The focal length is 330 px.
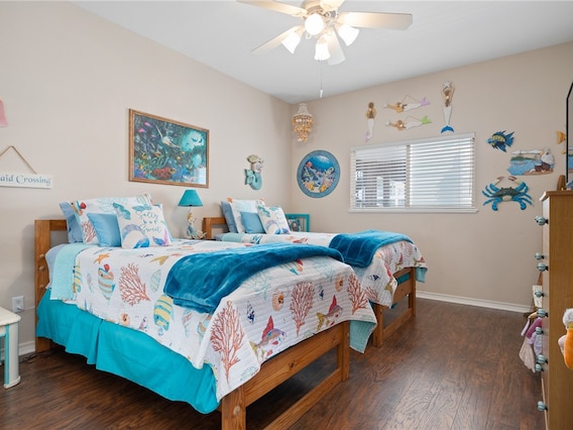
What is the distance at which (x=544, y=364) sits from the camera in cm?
150

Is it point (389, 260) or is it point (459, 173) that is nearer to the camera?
point (389, 260)

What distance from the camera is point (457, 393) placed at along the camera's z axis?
74.6 inches

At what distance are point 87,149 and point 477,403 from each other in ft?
10.5

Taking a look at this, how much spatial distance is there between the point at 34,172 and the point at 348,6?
107 inches

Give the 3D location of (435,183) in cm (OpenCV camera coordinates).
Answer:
(179, -38, 402)

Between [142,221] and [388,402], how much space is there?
6.44 ft

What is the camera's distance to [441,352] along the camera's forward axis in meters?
2.44

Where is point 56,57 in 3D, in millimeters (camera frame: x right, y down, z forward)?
(-1769, -1216, 2467)

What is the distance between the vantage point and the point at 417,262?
3.19 metres

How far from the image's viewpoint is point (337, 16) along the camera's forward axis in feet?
7.29

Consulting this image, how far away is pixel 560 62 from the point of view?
3341mm

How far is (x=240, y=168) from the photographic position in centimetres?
424

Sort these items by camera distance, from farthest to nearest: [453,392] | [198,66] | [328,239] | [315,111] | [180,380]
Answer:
[315,111], [198,66], [328,239], [453,392], [180,380]

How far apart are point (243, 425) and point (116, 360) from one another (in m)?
0.87

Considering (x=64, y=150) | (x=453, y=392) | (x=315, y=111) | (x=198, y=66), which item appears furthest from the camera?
(x=315, y=111)

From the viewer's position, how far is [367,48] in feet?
11.0

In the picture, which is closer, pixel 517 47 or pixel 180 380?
pixel 180 380

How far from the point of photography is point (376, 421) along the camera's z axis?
63.7 inches

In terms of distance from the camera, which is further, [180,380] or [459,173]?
[459,173]

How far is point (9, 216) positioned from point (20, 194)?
0.17 m

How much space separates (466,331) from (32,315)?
11.4 feet

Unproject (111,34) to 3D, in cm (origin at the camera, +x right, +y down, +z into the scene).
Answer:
(-153, -157, 282)
